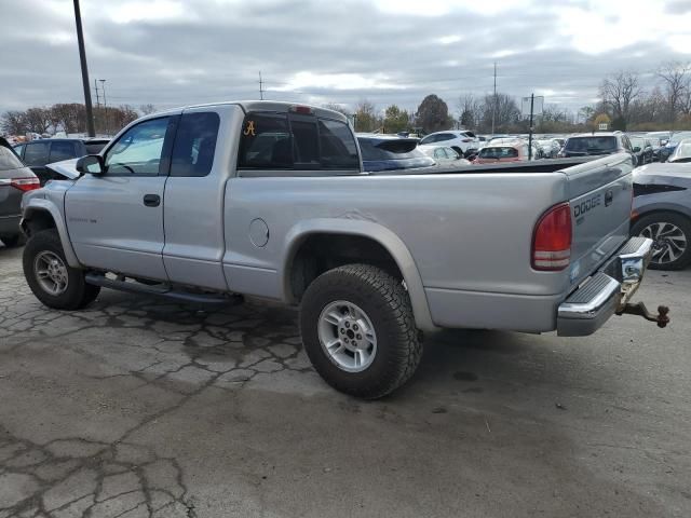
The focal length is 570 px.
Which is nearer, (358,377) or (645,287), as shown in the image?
(358,377)

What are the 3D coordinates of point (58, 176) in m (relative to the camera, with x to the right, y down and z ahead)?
(-5.58, -1.61, 11.06)

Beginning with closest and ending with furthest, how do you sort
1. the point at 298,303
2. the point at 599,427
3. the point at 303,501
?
1. the point at 303,501
2. the point at 599,427
3. the point at 298,303

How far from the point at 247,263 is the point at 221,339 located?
1.17 metres

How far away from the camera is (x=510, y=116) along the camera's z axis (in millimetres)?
74188

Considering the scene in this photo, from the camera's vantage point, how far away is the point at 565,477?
286cm

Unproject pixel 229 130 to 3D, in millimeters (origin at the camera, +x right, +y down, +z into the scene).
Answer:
(-859, -955, 4203)

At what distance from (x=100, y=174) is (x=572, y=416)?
4253 mm

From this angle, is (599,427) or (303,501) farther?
(599,427)

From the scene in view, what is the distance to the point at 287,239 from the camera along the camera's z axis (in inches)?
148

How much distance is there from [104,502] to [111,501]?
34mm

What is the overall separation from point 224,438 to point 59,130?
2608 inches

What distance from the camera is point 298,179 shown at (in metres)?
3.71

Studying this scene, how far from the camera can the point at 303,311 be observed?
12.3 ft

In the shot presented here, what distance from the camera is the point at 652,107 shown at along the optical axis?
2756 inches

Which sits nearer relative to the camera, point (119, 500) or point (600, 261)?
point (119, 500)

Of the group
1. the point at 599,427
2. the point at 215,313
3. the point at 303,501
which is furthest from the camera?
the point at 215,313

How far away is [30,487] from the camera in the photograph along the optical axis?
283 centimetres

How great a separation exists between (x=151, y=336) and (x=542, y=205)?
3.59m

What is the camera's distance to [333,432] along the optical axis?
11.0 ft

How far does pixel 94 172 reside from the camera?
199 inches

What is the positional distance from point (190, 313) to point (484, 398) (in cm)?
311

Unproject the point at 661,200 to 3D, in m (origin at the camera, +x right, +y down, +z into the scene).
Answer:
(3.85, -0.72, 6.93)
